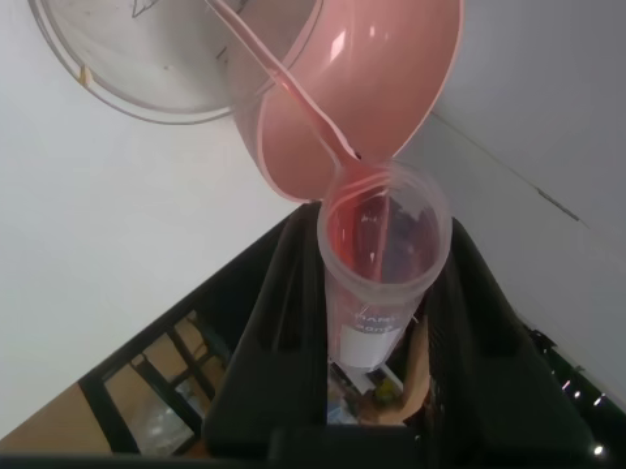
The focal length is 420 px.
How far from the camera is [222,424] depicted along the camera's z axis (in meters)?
0.07

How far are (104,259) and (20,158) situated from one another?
0.10 meters

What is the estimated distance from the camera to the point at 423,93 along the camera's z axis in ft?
0.94

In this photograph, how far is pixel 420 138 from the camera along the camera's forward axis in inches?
20.02

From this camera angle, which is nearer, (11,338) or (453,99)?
(11,338)

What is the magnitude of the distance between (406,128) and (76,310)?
0.27 meters

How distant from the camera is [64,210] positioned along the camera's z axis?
24.9 cm

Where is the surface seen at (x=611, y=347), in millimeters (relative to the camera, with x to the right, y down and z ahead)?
(335, 127, 452)

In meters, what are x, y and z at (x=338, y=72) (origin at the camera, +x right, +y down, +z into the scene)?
(0.018, -0.113, 0.294)

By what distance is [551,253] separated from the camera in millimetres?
437

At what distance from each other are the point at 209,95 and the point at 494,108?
0.816 ft

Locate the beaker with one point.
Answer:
(171, 59)

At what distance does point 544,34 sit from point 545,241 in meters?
0.23

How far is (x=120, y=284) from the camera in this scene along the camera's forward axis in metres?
0.32

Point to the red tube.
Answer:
(380, 279)

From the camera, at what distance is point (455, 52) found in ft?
0.86

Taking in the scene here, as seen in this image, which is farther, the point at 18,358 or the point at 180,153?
the point at 18,358

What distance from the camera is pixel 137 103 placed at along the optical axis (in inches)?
8.85

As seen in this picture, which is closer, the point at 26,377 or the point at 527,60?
the point at 527,60
